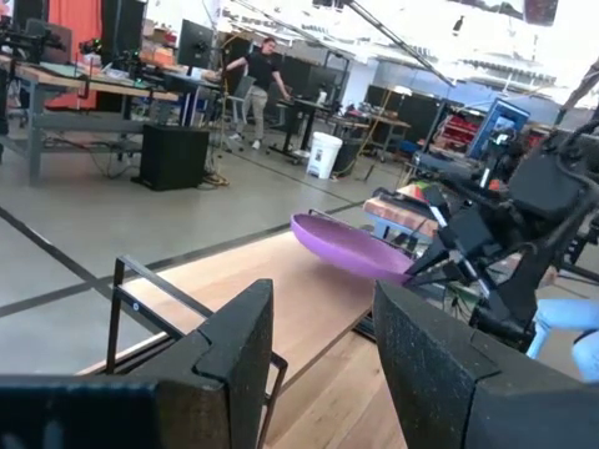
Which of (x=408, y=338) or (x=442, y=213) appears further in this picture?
(x=442, y=213)

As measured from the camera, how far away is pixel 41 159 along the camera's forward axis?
3733 millimetres

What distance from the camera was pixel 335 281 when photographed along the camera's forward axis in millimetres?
561

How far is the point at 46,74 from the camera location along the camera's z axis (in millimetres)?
2950

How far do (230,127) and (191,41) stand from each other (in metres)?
1.29

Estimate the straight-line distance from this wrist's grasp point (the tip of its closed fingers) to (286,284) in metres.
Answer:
0.40

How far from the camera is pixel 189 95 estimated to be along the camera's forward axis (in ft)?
14.35

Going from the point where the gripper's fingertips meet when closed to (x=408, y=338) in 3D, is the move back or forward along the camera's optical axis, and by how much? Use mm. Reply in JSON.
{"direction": "back", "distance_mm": 27}

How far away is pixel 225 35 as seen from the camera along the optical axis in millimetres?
5113

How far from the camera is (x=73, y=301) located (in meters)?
1.97

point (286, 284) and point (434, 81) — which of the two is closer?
point (286, 284)

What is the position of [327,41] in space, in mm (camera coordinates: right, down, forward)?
(355, -2346, 5194)

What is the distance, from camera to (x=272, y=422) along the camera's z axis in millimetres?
487

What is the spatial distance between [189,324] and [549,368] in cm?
35.4

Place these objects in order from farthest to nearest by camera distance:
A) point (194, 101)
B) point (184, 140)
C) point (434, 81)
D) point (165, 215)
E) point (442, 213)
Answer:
point (434, 81)
point (194, 101)
point (184, 140)
point (165, 215)
point (442, 213)

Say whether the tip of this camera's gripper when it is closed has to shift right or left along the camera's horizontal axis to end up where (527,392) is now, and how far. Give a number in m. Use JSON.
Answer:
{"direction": "right", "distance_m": 0.020}

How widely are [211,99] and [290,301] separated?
4.80 meters

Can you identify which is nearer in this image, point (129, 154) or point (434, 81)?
point (129, 154)

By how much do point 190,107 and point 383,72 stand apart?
248.6 centimetres

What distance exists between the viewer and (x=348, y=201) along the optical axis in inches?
191.87

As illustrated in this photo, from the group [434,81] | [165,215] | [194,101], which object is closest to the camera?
[165,215]

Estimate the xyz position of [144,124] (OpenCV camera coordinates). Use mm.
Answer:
(-1450, -936, 3731)

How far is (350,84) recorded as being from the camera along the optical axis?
209.70 inches

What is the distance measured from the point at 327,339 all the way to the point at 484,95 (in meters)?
5.29

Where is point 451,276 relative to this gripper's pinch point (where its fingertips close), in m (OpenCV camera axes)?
(0.171, 0.041, 0.372)

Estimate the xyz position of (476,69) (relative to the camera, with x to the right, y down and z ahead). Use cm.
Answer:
(210.3, -185.5, 484.8)

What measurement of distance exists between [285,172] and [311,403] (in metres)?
5.01
